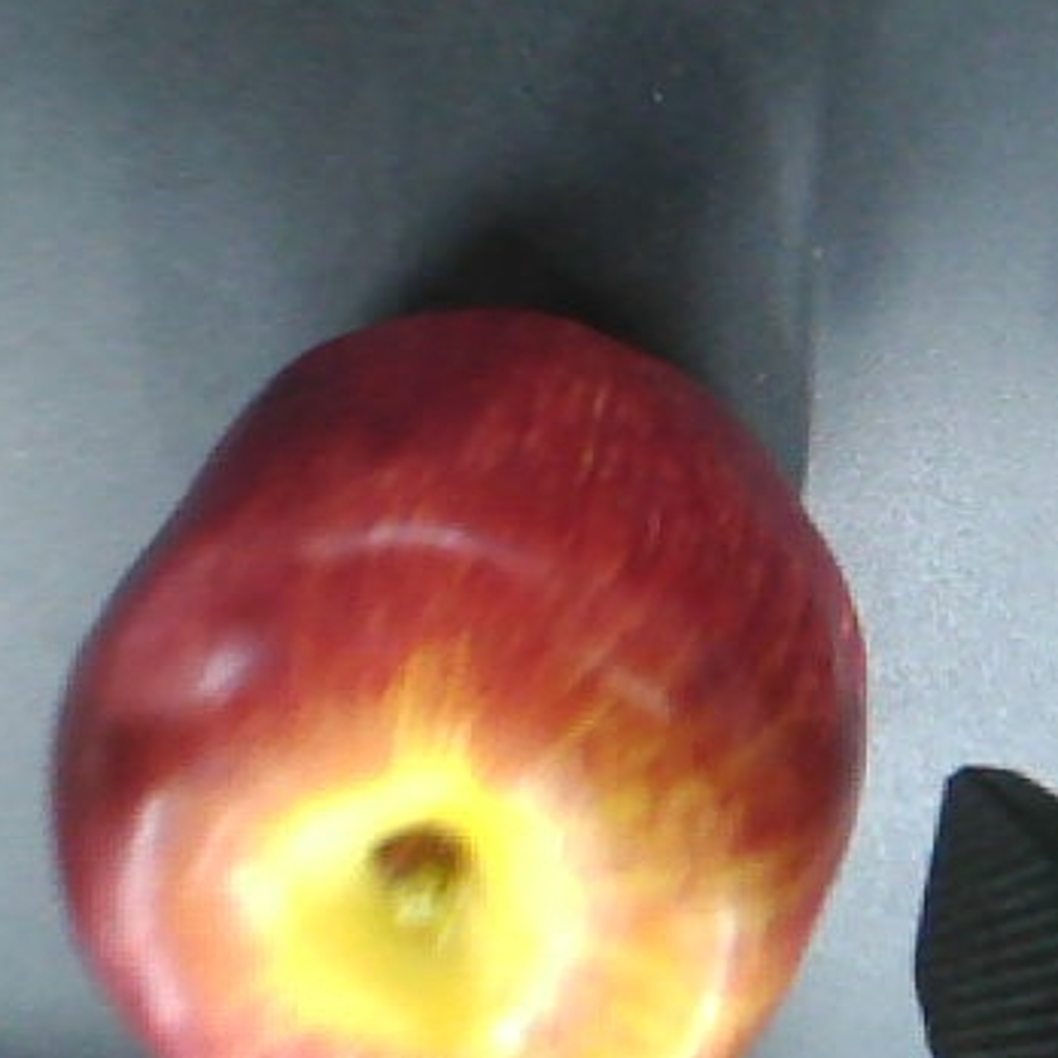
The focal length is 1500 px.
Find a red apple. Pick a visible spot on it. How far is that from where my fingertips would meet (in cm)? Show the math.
Where the fingertips would meet: at (439, 900), depth ≈ 12.0 cm
Red apple: at (460, 734), depth ≈ 11.8 cm
Forward = object depth − fingertip depth = 11.8 − 12.0 = -0.2 cm
Right of the fingertips ≈ 0.2 cm
Down from the fingertips ≈ -1.4 cm
Distance = √(forward² + right² + down²) = √((-0.2)² + 0.2² + (-1.4)²) = 1.4 cm
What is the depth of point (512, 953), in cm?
12.5
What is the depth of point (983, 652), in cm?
18.4
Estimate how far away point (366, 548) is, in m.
0.123
